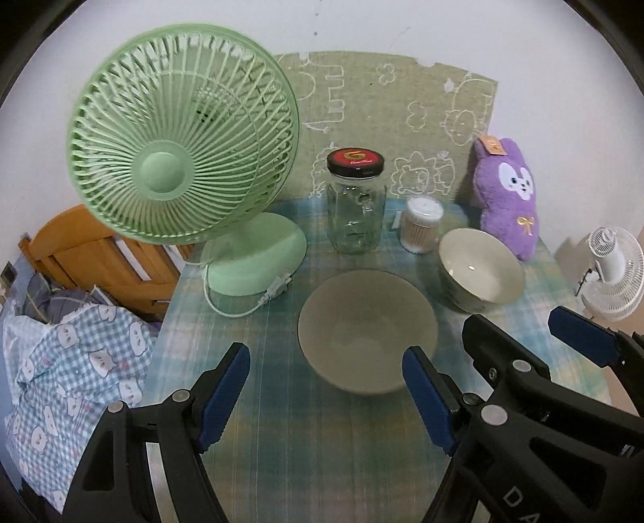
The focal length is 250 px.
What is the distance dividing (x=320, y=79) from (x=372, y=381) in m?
0.39

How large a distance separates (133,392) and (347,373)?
561 mm

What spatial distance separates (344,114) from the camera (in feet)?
1.05

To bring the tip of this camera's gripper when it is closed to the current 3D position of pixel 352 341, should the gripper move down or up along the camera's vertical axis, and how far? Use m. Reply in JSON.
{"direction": "down", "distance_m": 0.027}

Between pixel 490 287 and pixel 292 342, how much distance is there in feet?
0.89

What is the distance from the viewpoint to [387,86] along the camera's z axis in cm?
27.9

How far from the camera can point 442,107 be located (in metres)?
0.29

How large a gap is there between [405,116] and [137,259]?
67.3cm

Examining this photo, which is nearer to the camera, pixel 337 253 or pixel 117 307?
pixel 337 253

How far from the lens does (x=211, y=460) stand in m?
0.19

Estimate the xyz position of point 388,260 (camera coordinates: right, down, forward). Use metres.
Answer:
(0.094, -0.030, 0.354)

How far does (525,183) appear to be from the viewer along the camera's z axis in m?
0.29

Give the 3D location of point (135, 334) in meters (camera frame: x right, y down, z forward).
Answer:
(-0.536, 0.151, 0.538)

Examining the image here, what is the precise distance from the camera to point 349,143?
1.178ft

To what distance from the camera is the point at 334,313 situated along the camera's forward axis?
0.813 ft

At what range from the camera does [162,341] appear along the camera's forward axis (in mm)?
278

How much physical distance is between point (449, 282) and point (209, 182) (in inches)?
9.95

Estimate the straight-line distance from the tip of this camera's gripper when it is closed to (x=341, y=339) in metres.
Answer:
0.12

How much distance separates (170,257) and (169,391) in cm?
40.6

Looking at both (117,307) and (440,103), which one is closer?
(440,103)

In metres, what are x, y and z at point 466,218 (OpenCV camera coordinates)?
(0.274, -0.121, 0.412)

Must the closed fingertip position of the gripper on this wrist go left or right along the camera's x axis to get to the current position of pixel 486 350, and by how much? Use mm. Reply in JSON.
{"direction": "right", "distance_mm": 62}

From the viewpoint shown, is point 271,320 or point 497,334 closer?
point 497,334

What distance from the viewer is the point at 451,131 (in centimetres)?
32.5

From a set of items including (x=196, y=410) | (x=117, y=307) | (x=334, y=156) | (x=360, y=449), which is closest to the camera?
(x=196, y=410)

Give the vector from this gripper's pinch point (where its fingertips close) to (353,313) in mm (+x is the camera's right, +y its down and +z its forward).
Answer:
(30, 0, 128)

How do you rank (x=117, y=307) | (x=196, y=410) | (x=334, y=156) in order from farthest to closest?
(x=117, y=307)
(x=334, y=156)
(x=196, y=410)
